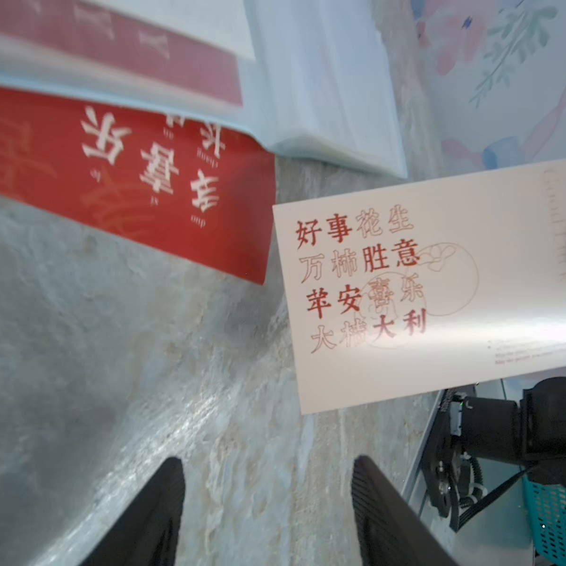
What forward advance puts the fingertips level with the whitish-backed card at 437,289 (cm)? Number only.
7.2
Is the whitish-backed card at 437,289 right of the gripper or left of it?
right
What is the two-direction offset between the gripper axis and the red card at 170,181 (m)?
0.045 to the left, 0.064 up
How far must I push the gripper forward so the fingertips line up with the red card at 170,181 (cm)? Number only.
8.6
